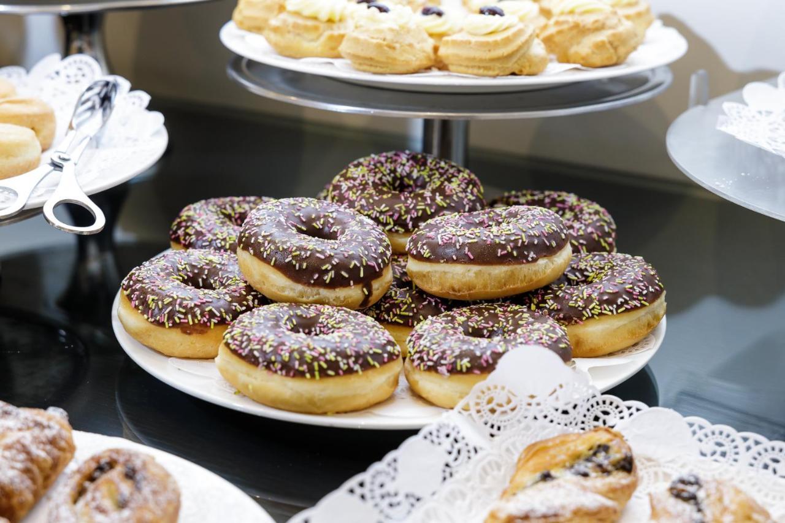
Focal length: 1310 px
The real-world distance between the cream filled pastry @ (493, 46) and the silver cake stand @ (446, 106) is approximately 2.0 inches.
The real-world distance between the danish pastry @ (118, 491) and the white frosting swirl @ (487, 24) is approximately 17.1 inches.
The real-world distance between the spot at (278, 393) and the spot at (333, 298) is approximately 3.0 inches.
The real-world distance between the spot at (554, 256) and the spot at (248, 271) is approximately 6.9 inches.
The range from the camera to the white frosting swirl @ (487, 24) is 34.4 inches.
